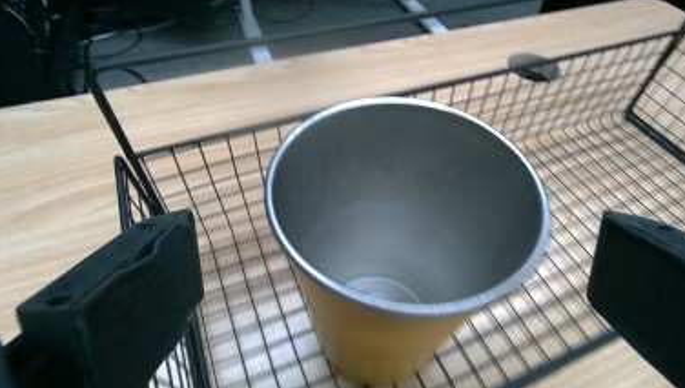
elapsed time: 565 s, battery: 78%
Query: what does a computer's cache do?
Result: it keeps recently or often used data close by so it can be reached faster.
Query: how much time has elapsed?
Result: 565 s
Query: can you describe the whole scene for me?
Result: a yellowish cup with a silvery inside stands in a black wire basket on a light wood surface. two dark gripper fingers show at the left and right edges. behind the table there's a dark floor area with some cables.
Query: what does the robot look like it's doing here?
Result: probably picking up or placing a cup
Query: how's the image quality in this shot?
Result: it's a bit soft and grainy, but the main things are easy to make out.
Query: Of the spot at (x=352, y=133) and the metal cup seen at (x=405, y=246), which is a longer way from the camera?
Result: the metal cup seen at (x=405, y=246)
